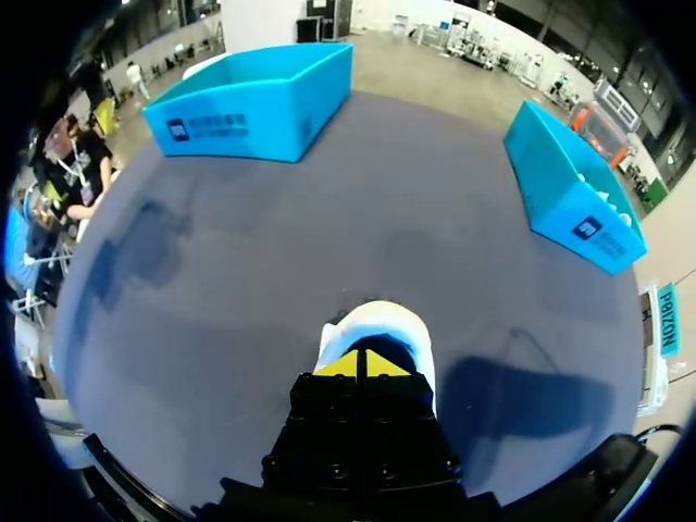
How far back from the lens is the point at <327, 100>? Answer: I'd say 332 millimetres.
Give the 3D distance separating the point at <319, 141> and the point at <327, 100>. Answer: The distance is about 89 millimetres.
Check whether the point at <523, 400> lies at a greater depth than the point at <319, 141>. Answer yes or no. Answer: no
